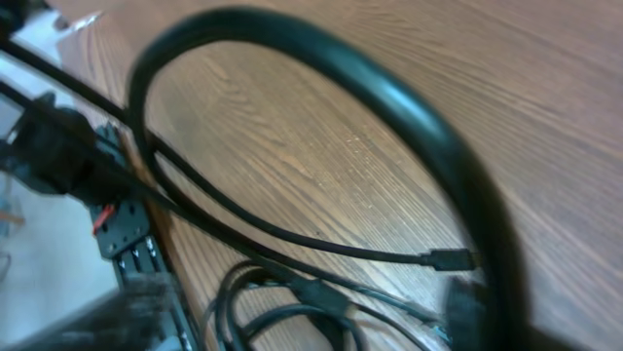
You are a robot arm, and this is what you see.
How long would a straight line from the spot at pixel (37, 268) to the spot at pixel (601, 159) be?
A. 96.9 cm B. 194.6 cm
B
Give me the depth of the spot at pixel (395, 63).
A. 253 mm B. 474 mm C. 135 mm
B
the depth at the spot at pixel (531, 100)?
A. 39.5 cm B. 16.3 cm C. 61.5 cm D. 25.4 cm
A
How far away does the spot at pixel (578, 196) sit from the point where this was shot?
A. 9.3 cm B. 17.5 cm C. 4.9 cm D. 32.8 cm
D
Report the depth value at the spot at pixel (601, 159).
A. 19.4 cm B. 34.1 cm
B
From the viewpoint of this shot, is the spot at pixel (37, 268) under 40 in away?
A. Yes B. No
B
